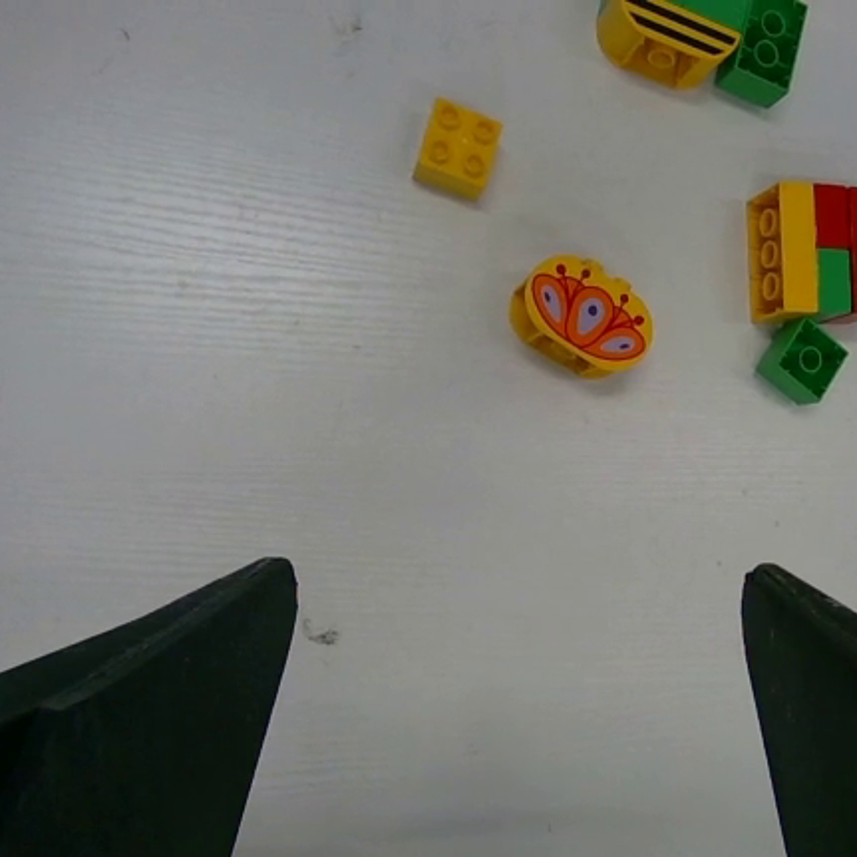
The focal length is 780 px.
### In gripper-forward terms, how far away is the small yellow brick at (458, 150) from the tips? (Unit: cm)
24.8

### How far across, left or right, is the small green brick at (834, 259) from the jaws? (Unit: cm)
right 14.8

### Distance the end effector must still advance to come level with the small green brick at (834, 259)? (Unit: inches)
9.7

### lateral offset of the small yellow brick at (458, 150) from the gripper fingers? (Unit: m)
left 0.032

